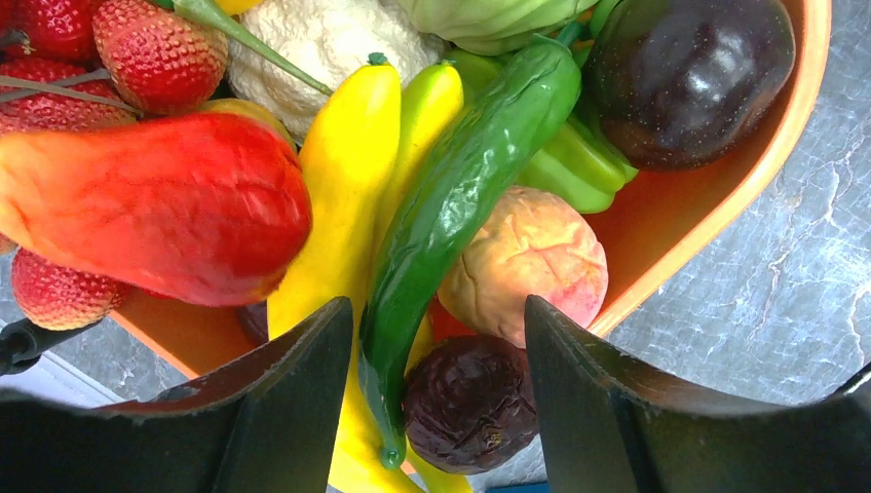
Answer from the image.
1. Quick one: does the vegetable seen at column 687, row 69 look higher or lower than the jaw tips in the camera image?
higher
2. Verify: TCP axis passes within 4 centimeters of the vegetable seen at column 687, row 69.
no
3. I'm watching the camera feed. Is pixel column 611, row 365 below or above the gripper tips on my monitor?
below
